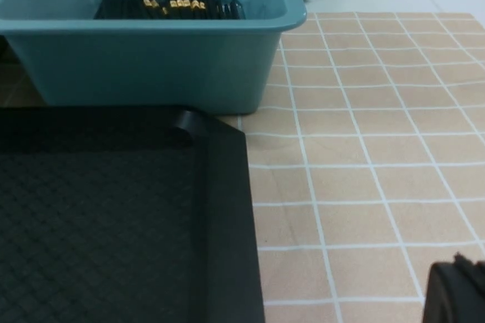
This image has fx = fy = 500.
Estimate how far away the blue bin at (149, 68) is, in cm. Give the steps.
Real size ≈ 17.9 cm
Edges: (4, 36), (279, 36)
Size in pixels = 279 - 4 = 275 px
Depth = focal length × real size / size in pixels = 500 × 17.9 / 275 = 32.5 cm
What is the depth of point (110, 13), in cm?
54.3
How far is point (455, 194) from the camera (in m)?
0.344
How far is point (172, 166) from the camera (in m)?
0.346
